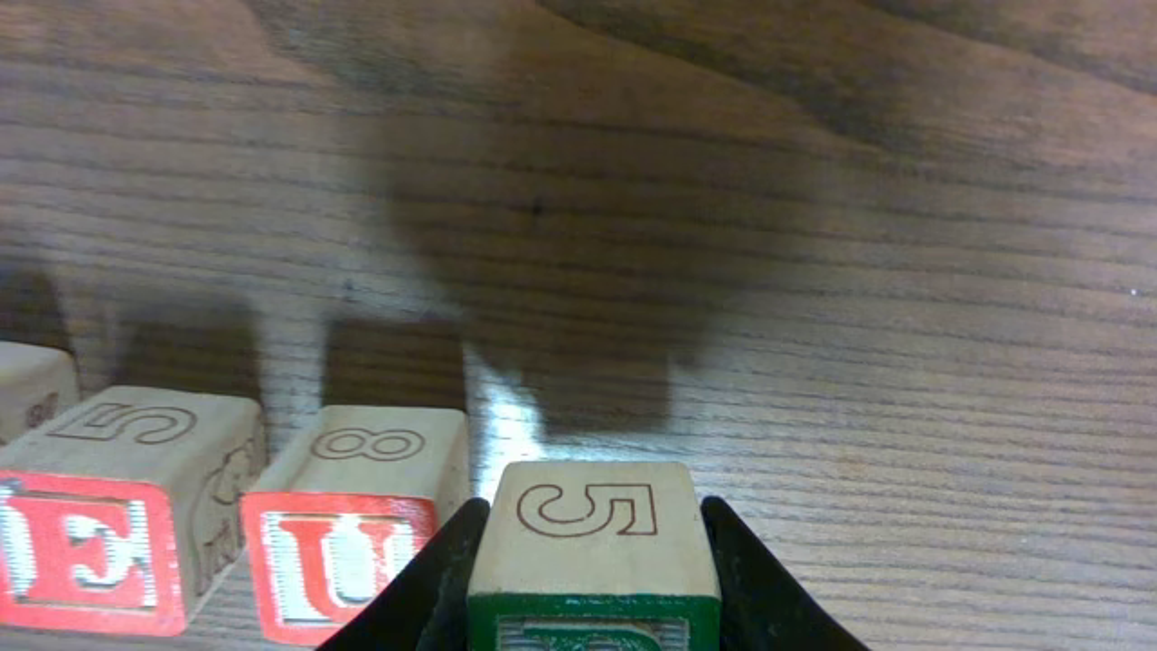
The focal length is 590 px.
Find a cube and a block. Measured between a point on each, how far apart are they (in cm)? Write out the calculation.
Cube: at (348, 505), depth ≈ 9.0 cm
Block: at (592, 579), depth ≈ 7.1 cm
Gap across the image ≈ 3.7 cm
Depth gap = 9.0 - 7.1 = 1.9 cm
Straight-line distance = √(gap across the image² + depth gap²) = √(3.7² + 1.9²) = 4.2 cm
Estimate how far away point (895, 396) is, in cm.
11.9
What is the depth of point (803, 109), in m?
0.102
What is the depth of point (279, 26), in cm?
9.6
